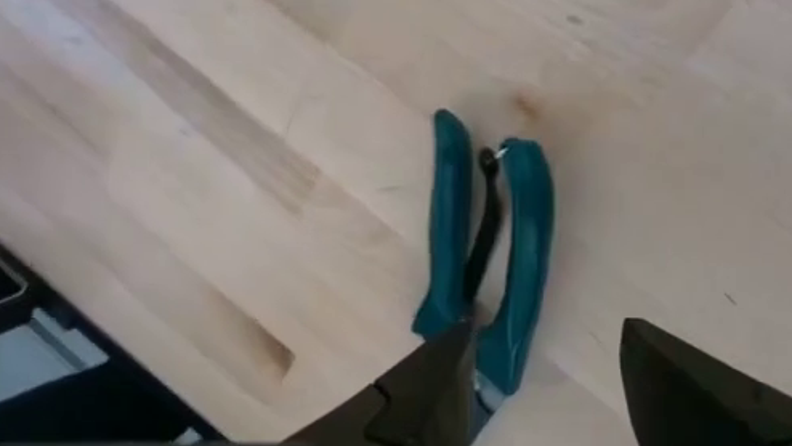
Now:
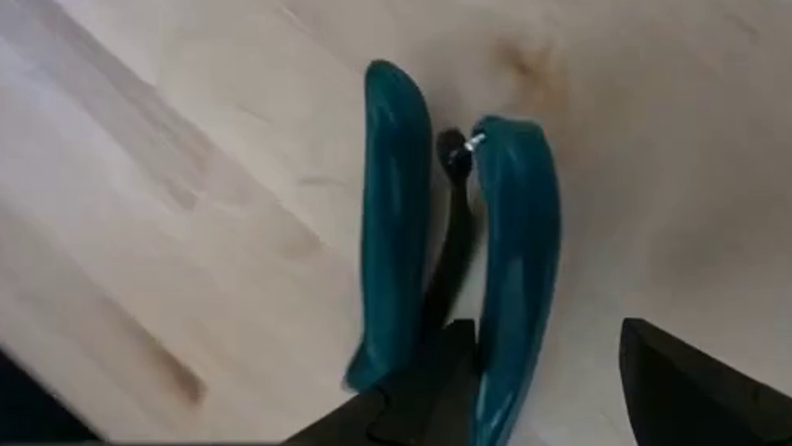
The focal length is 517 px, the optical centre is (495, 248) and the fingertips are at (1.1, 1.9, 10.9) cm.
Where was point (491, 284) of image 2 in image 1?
[513, 246]
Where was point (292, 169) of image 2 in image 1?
[374, 182]
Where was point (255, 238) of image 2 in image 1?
[344, 233]
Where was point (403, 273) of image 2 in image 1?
[455, 244]
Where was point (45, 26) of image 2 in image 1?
[204, 98]
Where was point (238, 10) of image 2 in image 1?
[344, 82]
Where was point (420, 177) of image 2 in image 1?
[465, 182]
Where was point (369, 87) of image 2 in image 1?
[436, 126]
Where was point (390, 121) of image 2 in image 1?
[448, 146]
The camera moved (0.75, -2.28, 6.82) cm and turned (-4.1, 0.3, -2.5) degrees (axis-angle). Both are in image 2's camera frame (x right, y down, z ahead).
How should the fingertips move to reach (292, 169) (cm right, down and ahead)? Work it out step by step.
In image 1: (374, 182)
Lens distortion: small
With the camera's turn undone = (374, 182) rotated by (4.1, -0.3, 2.5) degrees = (373, 139)
Parallax in x = 373 - 292 = 81 px
Pixels from centre = 373 - 495 = -122 px
Depth = (focal length * move right - pixels from centre * move ahead) / parallax = (517 * 0.75 - (-122) * 6.82) / 81 = (387.75 - (-832.04)) / 81 = 1219.79 / 81 = 15.1 cm
Right of the camera = (x - centre x) * depth / focal length = (292 - 495) * 15.1 / 517 = -5.9 cm
Down from the camera = (y - centre y) * depth / focal length = (169 - 248) * 15.1 / 517 = -2.3 cm
From the fingertips = (right, down, depth) - fingertips = (-5.9, -2.3, 15.1) - (1.1, 1.9, 10.9) = (-7.0, -4.2, 4.2) cm
Is that point where the fingertips would close? no
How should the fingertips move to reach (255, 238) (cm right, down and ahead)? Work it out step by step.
In image 1: (344, 233)
Lens distortion: small
With the camera's turn undone = (344, 233) rotated by (4.1, -0.3, 2.5) degrees = (342, 189)
Parallax in x = 342 - 255 = 87 px
Pixels from centre = 342 - 495 = -153 px
Depth = (focal length * move right - pixels from centre * move ahead) / parallax = (517 * 0.75 - (-153) * 6.82) / 87 = (387.75 - (-1043.46)) / 87 = 1431.21 / 87 = 16.5 cm
Right of the camera = (x - centre x) * depth / focal length = (255 - 495) * 16.5 / 517 = -7.7 cm
Down from the camera = (y - centre y) * depth / focal length = (238 - 248) * 16.5 / 517 = -0.3 cm
From the fingertips = (right, down, depth) - fingertips = (-7.7, -0.3, 16.5) - (1.1, 1.9, 10.9) = (-8.8, -2.2, 5.6) cm
Is that point where the fingertips would close? no
